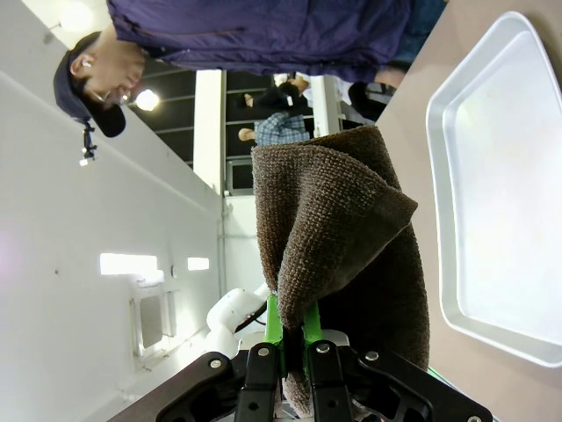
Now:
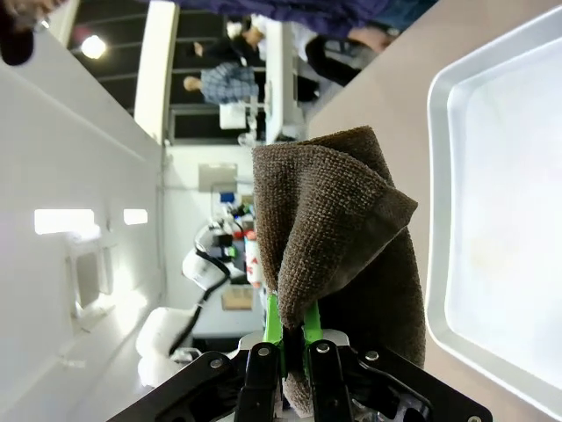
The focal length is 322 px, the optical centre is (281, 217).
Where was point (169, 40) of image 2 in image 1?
[220, 92]
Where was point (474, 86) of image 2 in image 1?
[458, 105]
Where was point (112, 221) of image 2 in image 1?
[176, 267]
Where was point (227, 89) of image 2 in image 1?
[280, 137]
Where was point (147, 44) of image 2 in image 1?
[199, 98]
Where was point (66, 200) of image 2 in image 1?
[130, 246]
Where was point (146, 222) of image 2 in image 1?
[208, 269]
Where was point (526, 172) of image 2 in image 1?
[499, 165]
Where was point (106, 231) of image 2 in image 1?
[170, 277]
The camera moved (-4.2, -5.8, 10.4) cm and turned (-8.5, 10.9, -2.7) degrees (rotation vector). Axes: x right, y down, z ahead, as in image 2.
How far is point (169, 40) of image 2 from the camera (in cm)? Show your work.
Same point in image 1: (220, 92)
Lens distortion: too large to triangulate
Estimated depth ~ 496.6 cm
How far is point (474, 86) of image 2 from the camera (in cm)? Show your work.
Same point in image 1: (458, 105)
Lens distortion: too large to triangulate
Estimated depth ~ 31.9 cm
